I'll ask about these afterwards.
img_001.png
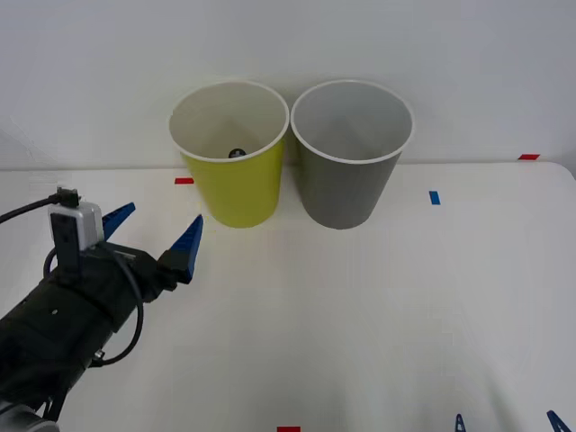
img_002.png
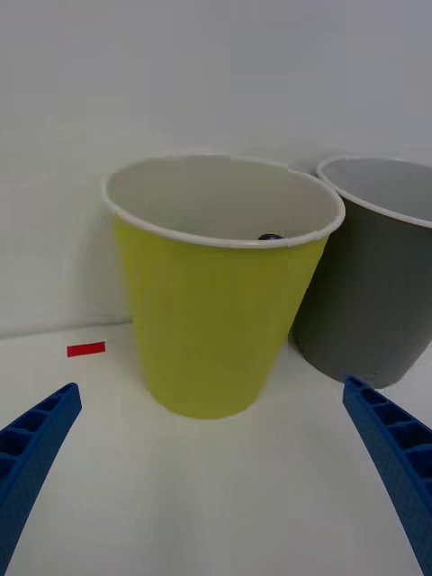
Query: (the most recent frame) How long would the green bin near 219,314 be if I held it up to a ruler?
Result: I'd guess 25.8 cm.
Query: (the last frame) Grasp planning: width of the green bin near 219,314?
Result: 17.0 cm
